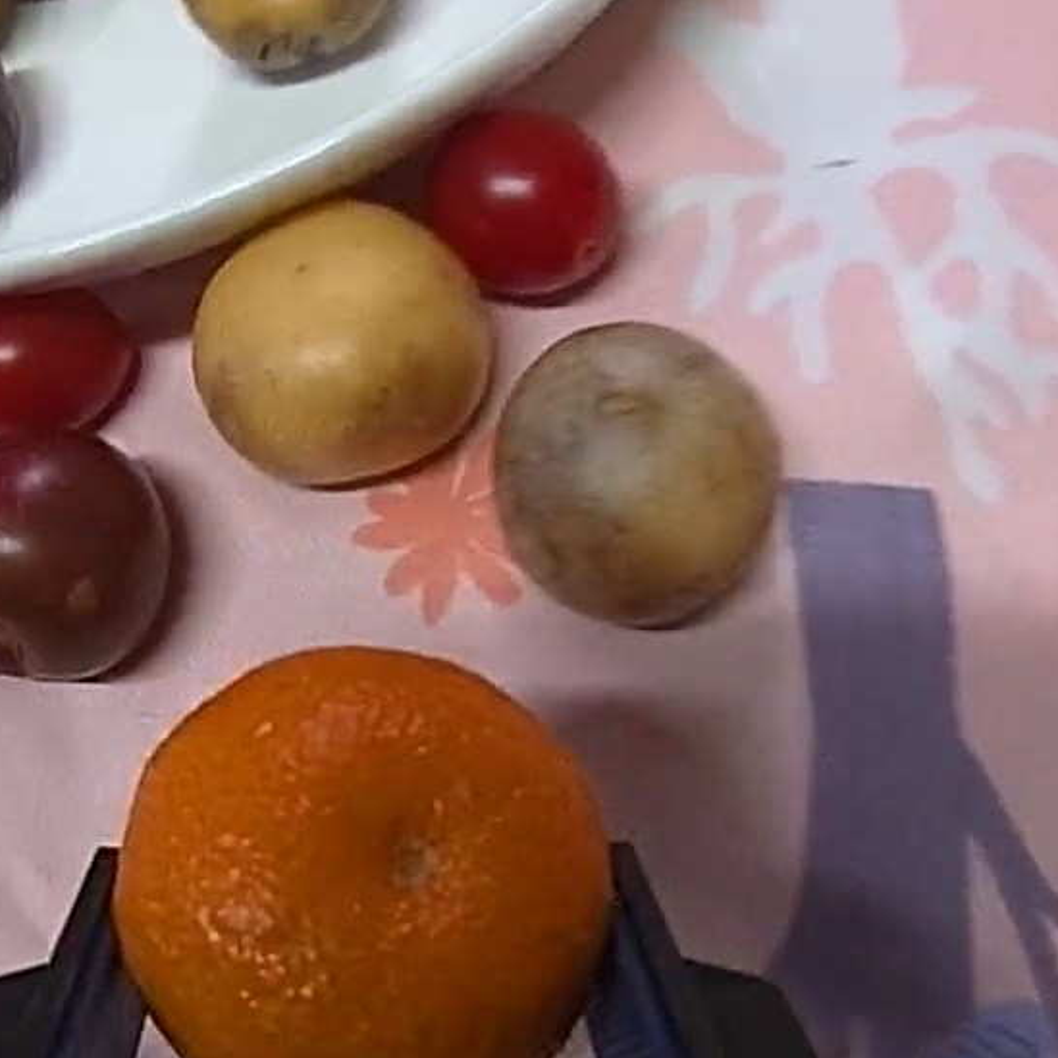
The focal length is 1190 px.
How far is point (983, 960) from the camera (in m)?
0.14
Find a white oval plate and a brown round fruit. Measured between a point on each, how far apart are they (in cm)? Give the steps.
White oval plate: at (157, 151), depth ≈ 21.7 cm
Brown round fruit: at (638, 463), depth ≈ 14.7 cm
Gap across the image ≈ 10.2 cm
Depth gap = 21.7 - 14.7 = 7.0 cm
Straight-line distance = √(gap across the image² + depth gap²) = √(10.2² + 7.0²) = 12.4 cm
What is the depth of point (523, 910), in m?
0.10
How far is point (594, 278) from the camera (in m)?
0.19
